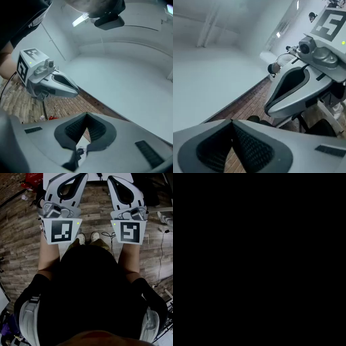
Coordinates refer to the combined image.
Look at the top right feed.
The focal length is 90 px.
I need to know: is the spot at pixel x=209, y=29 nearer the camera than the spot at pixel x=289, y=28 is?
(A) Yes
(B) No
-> A
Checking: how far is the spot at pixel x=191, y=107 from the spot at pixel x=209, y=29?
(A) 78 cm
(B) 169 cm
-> B
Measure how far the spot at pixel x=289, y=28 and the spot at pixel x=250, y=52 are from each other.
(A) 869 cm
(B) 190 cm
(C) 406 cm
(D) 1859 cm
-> C
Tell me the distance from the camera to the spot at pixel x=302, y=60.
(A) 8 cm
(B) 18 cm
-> B
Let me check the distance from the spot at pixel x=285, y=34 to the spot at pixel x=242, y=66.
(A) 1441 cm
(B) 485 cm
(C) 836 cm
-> B
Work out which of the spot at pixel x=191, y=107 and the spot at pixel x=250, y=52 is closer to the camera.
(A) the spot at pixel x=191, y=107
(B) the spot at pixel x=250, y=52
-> A
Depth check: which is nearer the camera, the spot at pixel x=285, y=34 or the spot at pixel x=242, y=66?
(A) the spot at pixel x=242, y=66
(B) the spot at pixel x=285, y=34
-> A
